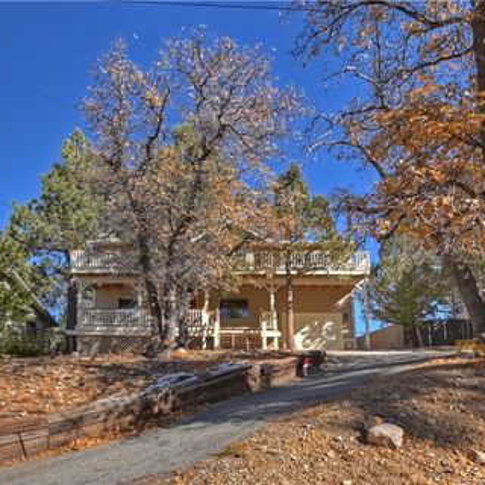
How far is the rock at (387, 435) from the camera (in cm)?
614.5
